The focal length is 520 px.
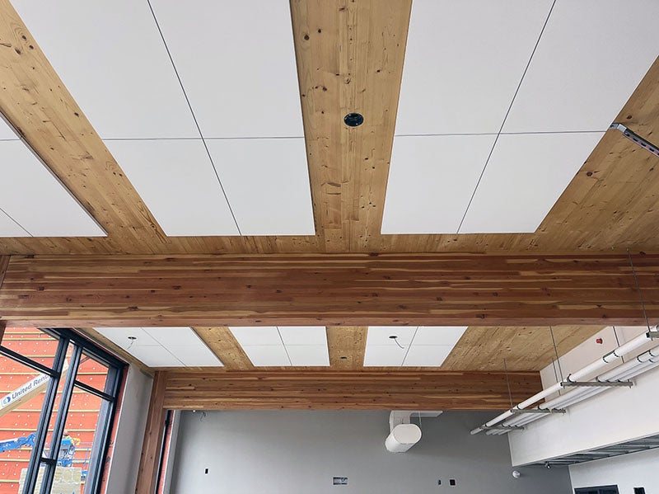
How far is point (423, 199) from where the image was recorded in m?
3.20

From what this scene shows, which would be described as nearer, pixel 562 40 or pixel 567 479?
pixel 562 40

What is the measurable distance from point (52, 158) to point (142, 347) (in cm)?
388

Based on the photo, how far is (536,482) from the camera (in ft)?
28.2

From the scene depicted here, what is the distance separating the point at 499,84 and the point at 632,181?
1.34m

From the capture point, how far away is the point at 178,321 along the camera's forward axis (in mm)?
3914

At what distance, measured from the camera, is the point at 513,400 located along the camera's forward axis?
729 cm

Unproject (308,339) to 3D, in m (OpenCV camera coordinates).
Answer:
(-0.24, 1.05, 5.93)

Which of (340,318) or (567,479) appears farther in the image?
(567,479)

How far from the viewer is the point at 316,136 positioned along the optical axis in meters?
2.73

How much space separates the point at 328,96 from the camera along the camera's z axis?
247 centimetres

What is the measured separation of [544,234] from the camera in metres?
3.70

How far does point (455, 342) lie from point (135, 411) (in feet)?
14.7

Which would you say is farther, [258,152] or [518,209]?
[518,209]

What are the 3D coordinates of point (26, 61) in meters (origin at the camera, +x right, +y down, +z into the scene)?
(-1.34, -0.82, 2.30)

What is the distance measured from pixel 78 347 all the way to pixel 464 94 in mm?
5413

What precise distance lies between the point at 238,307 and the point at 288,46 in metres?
2.19

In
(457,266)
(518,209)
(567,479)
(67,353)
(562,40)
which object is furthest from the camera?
(567,479)

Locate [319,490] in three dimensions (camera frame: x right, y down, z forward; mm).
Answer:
(-171, 4037, 8625)

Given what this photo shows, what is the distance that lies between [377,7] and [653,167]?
196cm

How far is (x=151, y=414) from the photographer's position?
742 cm

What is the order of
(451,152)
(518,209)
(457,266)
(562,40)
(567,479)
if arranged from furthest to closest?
(567,479)
(457,266)
(518,209)
(451,152)
(562,40)

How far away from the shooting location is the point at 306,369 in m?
7.44
